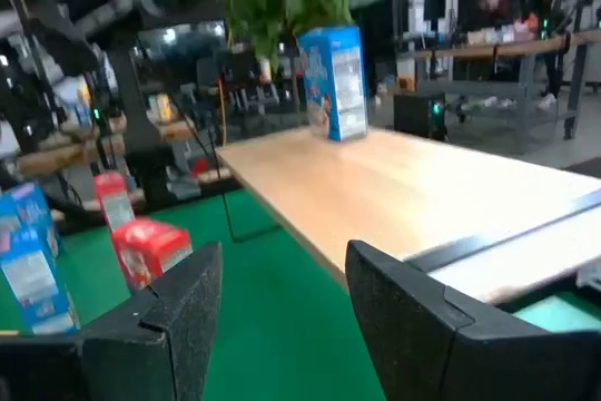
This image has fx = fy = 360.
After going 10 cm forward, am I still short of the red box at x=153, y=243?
Yes.
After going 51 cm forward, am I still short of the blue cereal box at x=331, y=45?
No.
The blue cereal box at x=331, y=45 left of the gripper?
No.
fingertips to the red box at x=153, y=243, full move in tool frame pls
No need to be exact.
Left: 10 cm, down: 9 cm and forward: 18 cm.
